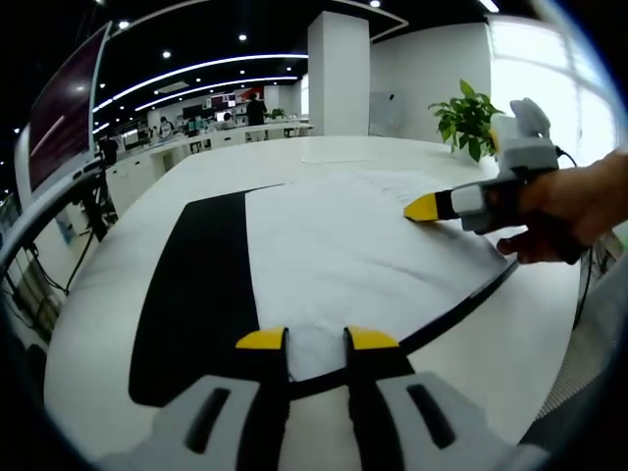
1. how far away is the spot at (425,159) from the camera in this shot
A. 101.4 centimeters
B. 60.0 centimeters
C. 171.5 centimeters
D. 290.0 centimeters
B
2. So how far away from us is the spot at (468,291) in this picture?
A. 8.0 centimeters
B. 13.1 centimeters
B
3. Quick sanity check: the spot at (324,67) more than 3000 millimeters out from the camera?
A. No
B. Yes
A
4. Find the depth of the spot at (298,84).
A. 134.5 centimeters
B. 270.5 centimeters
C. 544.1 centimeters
C
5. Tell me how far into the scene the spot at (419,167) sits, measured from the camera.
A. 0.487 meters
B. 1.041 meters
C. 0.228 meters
A
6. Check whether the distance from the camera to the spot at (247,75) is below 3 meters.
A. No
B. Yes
A
